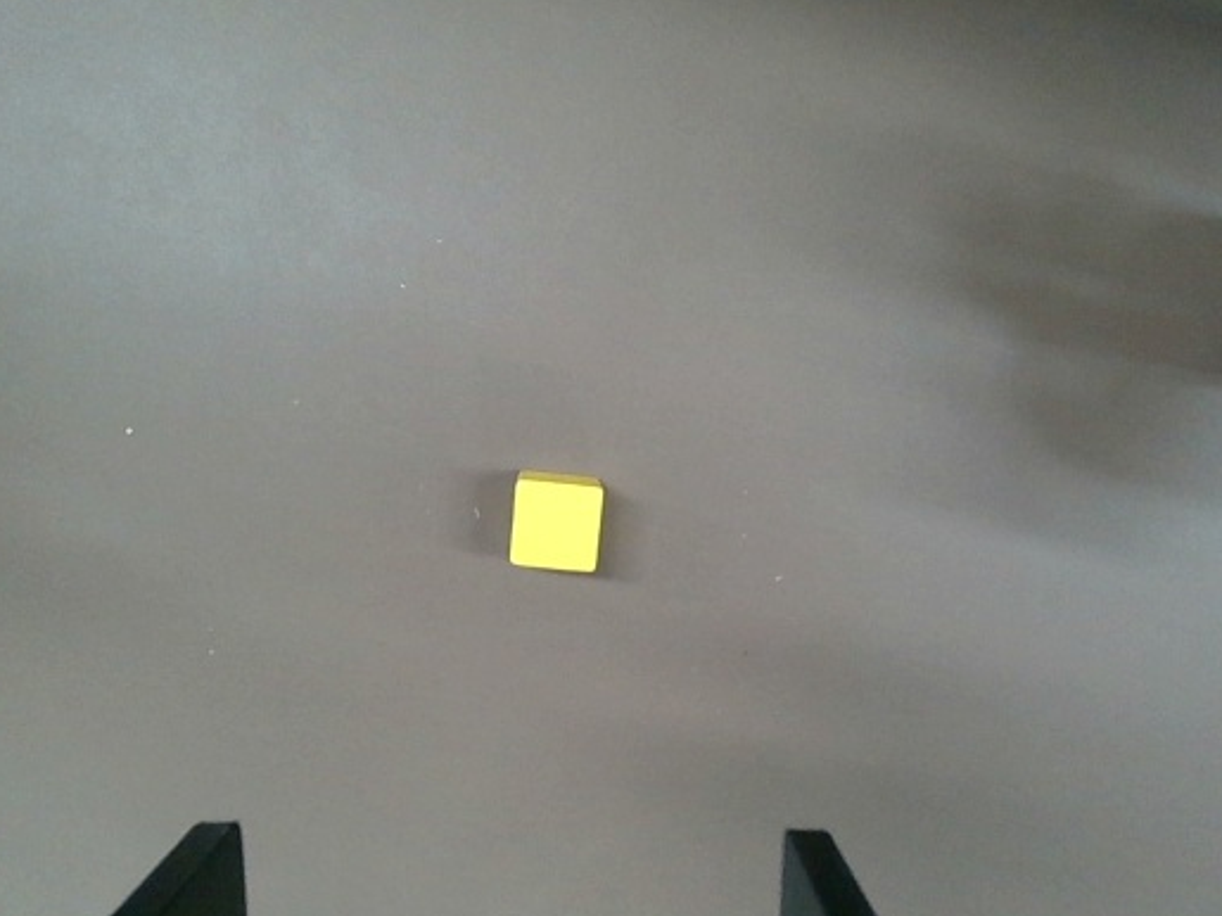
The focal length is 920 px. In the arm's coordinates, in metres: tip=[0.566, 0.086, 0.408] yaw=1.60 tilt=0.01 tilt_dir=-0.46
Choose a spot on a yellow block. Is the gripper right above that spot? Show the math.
Yellow block: pixel (558, 509)
Going straight down, the gripper lands at: (561, 543)
Offset right in the picture ≈ -0.001 m
Offset up in the picture ≈ 0.020 m
Picture right, in the arm's axes = (cos(yaw), sin(yaw)) = (cos(1.60), sin(1.60)) = (-0.029, 1.000)
Picture up, in the arm's axes = (-sin(yaw), cos(yaw)) = (-1.000, -0.029)
Move = offset right × picture right + offset up × picture up = -0.001 × (-0.029, 1.000) + 0.020 × (-1.000, -0.029) = (-0.020, -0.002) m
New position = tip + move = (0.566, 0.086) + (-0.020, -0.002) = (0.546, 0.084) m
Length of the move = √((-0.020)² + (-0.002)²) = 0.02010 m
Lined up (within 0.02 m)? 0.02010 ≥ 0.02, so no
